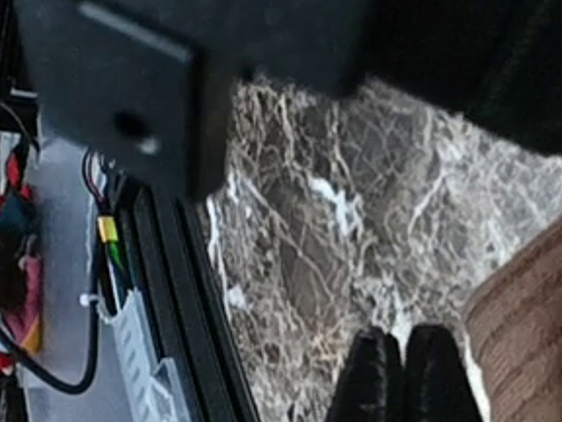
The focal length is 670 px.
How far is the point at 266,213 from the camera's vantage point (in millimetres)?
233

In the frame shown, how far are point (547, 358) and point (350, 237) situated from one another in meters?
0.08

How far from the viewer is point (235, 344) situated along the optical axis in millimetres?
251

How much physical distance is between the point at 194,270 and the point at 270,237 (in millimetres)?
73

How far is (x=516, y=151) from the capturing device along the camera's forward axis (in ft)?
0.45

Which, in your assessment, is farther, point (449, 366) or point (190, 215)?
point (190, 215)

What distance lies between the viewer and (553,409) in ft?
0.40

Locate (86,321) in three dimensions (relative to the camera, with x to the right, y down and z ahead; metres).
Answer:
(-0.130, 0.075, 0.433)

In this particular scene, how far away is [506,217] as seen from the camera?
13.9cm

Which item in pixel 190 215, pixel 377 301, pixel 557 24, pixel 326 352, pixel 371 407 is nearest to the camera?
pixel 557 24

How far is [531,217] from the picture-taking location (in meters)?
0.13

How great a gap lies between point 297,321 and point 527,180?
100 millimetres

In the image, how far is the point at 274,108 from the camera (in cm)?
23.1

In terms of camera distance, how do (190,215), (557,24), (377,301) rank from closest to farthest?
(557,24)
(377,301)
(190,215)

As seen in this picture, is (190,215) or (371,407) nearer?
(371,407)

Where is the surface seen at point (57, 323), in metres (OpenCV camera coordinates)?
(-0.183, 0.094, 0.525)

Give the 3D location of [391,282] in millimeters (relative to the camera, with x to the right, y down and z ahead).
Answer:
(28, 19, 173)

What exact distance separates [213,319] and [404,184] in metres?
0.13

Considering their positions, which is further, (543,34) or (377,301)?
(377,301)

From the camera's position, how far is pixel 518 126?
0.156ft

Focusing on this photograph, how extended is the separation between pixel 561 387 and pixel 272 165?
132 millimetres

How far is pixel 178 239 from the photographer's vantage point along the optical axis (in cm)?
30.2

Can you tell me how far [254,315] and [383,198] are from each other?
82 mm
